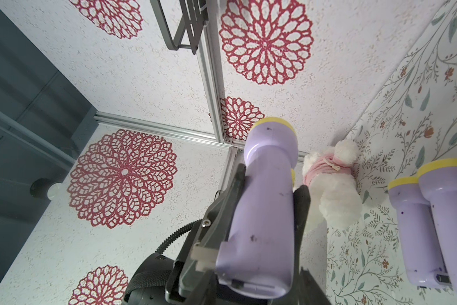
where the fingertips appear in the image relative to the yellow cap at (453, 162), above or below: below
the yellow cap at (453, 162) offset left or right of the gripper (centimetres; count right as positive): 20.6
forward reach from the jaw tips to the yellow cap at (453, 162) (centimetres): 12.6
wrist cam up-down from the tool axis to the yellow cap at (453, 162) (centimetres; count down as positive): -0.5
